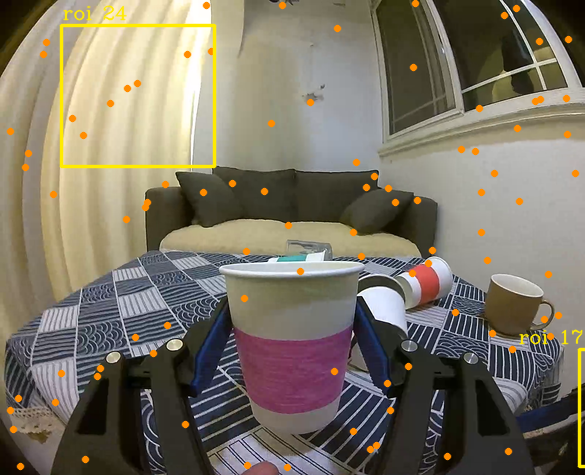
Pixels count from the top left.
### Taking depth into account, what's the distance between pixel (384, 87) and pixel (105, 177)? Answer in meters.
1.8 m

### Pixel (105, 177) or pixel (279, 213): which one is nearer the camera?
Pixel (105, 177)

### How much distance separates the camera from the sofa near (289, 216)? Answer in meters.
1.4 m

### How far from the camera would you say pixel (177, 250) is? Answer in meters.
0.8 m

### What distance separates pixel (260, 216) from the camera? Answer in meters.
1.3 m

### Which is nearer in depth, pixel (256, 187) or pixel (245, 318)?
Pixel (245, 318)

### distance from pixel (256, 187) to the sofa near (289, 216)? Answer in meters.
0.3 m

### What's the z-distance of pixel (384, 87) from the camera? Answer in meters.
1.3 m

